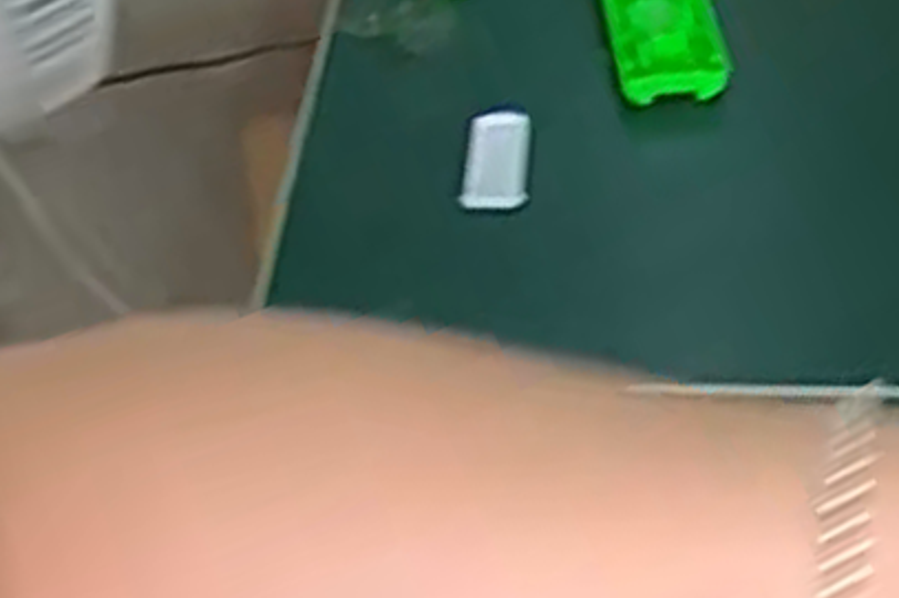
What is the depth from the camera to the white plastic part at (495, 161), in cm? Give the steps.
Edges: (497, 109), (498, 213)
True size across the line of sight ≈ 4.1 cm
Size in the image = √((498 − 497)² + (213 − 109)²) = 104 px
Focal length ≈ 1660 px
Distance from the camera = focal length × true size ÷ size in the image = 1660 × 4.1 ÷ 104 = 65.4 cm
